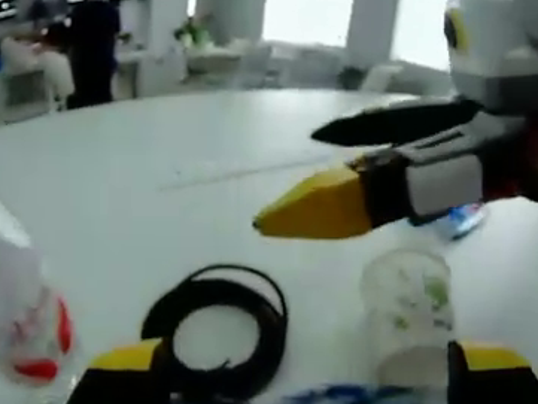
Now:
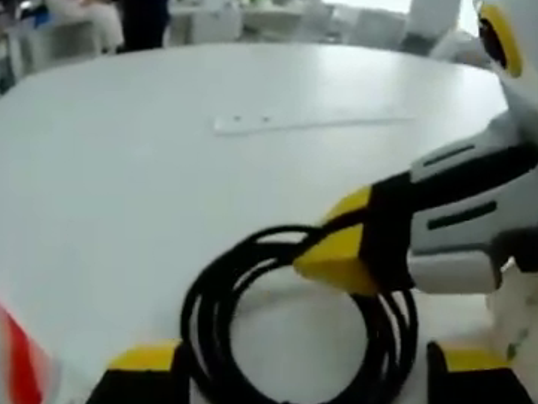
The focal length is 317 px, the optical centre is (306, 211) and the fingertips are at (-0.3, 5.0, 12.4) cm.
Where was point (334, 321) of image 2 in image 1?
[249, 326]
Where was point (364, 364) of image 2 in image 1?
[256, 351]
